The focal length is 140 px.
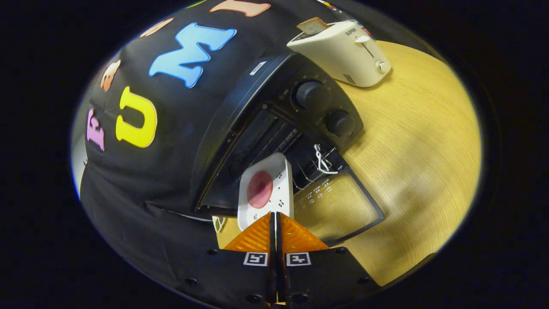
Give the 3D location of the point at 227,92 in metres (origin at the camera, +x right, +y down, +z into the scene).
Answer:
(-0.212, -0.305, 0.489)

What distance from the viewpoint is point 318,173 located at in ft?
0.672

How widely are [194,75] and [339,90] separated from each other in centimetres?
57.0

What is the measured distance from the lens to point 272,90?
0.114 metres

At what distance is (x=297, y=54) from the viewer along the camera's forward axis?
94 millimetres

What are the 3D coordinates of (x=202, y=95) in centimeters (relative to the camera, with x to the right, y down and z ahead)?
(-31.5, -28.9, 45.4)

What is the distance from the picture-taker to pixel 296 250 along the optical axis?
0.238 feet

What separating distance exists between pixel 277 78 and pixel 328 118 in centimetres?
8.4

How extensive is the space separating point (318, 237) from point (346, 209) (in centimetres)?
7.3

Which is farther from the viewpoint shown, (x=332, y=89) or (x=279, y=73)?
(x=332, y=89)

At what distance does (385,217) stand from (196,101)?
0.691 meters

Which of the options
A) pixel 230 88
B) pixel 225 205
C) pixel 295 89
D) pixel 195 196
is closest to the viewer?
pixel 295 89

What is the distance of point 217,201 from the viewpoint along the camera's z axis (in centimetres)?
25.5

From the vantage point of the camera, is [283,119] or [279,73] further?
[283,119]

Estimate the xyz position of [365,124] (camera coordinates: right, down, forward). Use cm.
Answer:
(16.5, -7.0, 21.6)

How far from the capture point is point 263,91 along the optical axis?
4.42 inches

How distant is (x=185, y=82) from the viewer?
387 millimetres

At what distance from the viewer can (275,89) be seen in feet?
0.375

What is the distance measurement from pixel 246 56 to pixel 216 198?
0.602 m

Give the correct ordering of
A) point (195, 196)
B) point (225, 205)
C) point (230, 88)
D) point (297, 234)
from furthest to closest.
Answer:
point (230, 88), point (225, 205), point (195, 196), point (297, 234)

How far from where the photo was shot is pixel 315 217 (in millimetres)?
213

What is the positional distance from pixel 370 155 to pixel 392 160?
4.1cm
